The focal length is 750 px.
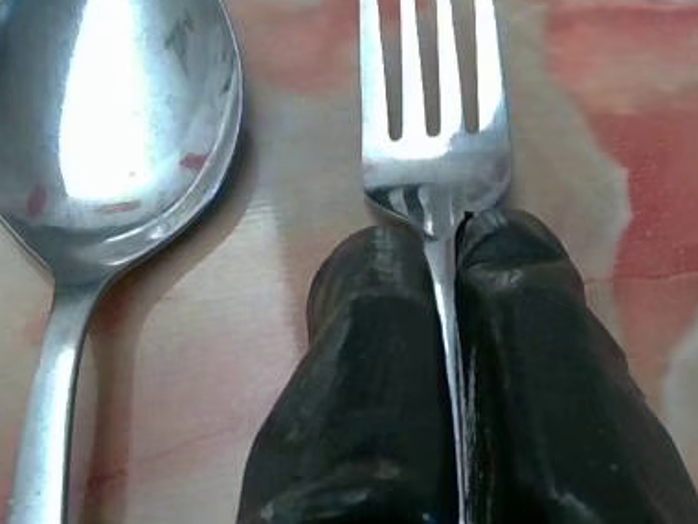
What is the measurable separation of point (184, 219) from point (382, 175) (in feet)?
0.108

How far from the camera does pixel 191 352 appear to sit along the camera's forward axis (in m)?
0.101

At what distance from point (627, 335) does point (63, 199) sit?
8.1 centimetres

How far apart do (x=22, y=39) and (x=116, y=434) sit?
6.2 centimetres

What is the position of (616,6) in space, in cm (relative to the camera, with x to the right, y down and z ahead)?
(5.3, -5.0, 14.7)

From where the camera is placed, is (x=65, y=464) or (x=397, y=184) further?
(x=397, y=184)

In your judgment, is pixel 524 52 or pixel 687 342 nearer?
pixel 687 342

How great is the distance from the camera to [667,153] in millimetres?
123

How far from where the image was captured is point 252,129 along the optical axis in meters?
0.124

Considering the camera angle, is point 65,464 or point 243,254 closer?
point 65,464

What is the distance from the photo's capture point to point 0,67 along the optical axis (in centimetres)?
11.7

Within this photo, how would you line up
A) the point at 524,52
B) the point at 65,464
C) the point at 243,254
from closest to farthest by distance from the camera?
the point at 65,464
the point at 243,254
the point at 524,52

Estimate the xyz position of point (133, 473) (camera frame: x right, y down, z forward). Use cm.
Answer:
(-2.6, 2.6, 9.1)

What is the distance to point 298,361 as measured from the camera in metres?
0.099

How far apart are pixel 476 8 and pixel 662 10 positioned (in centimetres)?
3.8

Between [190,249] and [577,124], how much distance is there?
0.221 feet

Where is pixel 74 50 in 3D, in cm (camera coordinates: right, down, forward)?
(-4.0, -3.1, 11.6)

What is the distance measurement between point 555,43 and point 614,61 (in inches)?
0.45

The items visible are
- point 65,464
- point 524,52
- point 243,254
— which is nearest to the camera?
point 65,464

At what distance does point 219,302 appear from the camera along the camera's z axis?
0.344 ft

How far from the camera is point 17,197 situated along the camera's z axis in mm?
109

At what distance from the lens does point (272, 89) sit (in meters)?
0.130

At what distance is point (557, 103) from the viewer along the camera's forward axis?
0.423 ft
